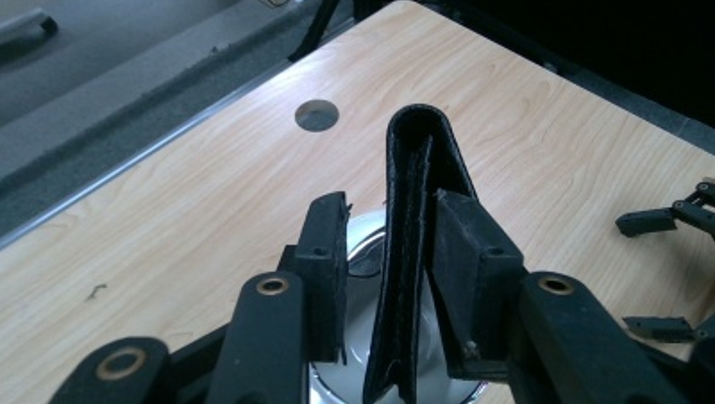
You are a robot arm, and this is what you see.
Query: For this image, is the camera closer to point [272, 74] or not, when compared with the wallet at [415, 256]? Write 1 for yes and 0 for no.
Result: 0
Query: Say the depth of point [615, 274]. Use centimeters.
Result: 33.7 cm.
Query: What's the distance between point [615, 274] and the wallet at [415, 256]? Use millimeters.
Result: 323 mm.
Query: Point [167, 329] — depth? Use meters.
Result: 0.311 m.
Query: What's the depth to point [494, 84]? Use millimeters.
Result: 462 mm.
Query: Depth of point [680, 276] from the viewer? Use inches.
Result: 13.3 in.
